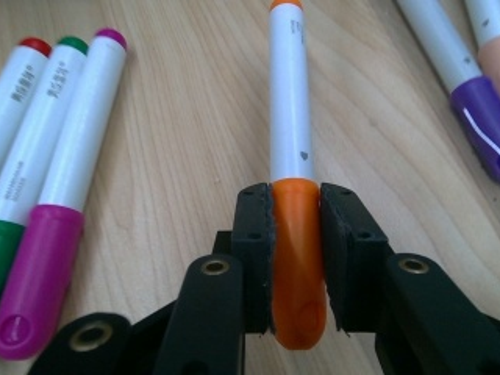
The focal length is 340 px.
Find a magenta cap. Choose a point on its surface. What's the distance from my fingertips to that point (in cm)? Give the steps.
Where the fingertips would meet: pixel (293, 207), depth ~ 11.2 cm
Magenta cap: pixel (24, 325), depth ~ 10.2 cm
Forward = object depth - fingertip depth = 10.2 - 11.2 = -1.0 cm
Right of the fingertips ~ -8.2 cm
Down from the fingertips ~ 3.5 cm
Straight-line distance = sqrt(forward**2 + right**2 + down**2) = sqrt((-1.0)**2 + (-8.2)**2 + 3.5**2) = 9.0 cm
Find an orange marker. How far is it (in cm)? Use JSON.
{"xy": [297, 292], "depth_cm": 8.4}
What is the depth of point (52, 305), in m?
0.106
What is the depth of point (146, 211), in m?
0.131
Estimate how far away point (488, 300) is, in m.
0.122
